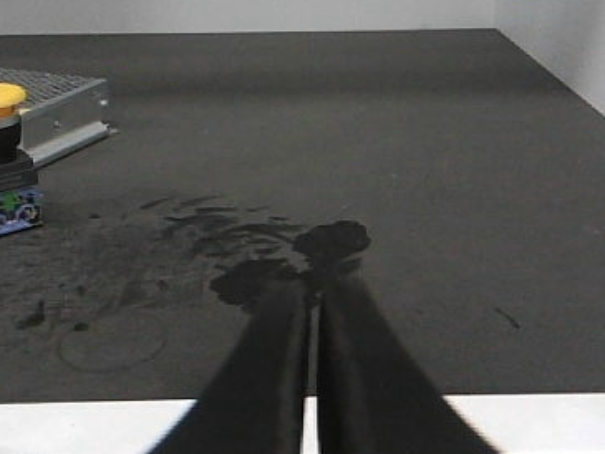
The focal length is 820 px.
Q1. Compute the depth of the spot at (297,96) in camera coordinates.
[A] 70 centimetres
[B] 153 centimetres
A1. [A] 70 centimetres

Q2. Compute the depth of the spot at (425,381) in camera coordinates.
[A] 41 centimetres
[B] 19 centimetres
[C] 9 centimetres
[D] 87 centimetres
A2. [C] 9 centimetres

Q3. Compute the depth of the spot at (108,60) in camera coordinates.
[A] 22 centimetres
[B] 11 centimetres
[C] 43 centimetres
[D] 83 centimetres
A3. [D] 83 centimetres

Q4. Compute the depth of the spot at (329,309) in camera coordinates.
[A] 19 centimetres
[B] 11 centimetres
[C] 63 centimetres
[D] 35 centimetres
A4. [B] 11 centimetres

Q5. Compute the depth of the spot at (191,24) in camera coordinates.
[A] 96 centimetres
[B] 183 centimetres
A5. [A] 96 centimetres

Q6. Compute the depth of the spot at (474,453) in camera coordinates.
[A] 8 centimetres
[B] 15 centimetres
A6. [A] 8 centimetres

